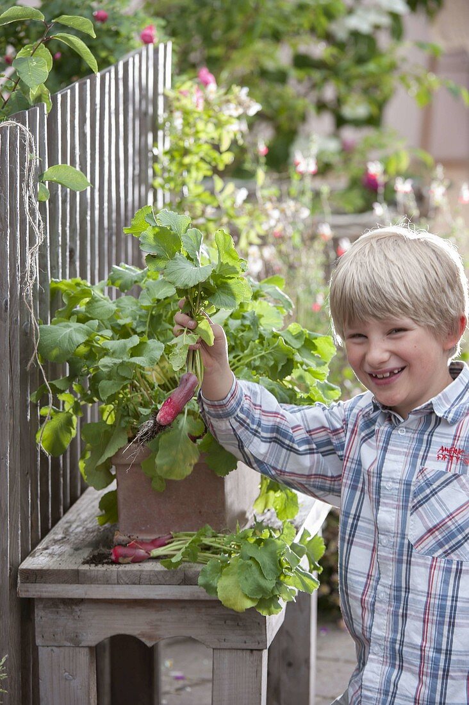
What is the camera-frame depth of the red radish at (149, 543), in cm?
317.0
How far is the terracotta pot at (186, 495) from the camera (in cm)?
322.4
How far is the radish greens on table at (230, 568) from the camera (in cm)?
287.5
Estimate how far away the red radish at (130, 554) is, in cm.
310.2
